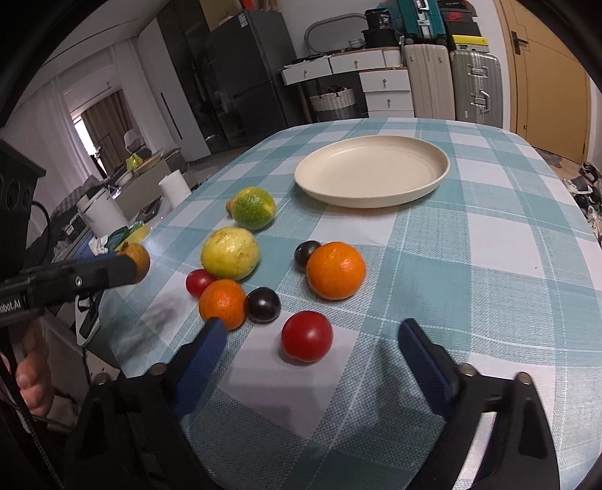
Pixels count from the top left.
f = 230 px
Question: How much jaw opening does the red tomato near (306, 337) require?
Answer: approx. 33 mm

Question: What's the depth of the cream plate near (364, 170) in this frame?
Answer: approx. 323 mm

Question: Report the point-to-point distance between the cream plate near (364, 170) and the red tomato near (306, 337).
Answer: approx. 272 mm

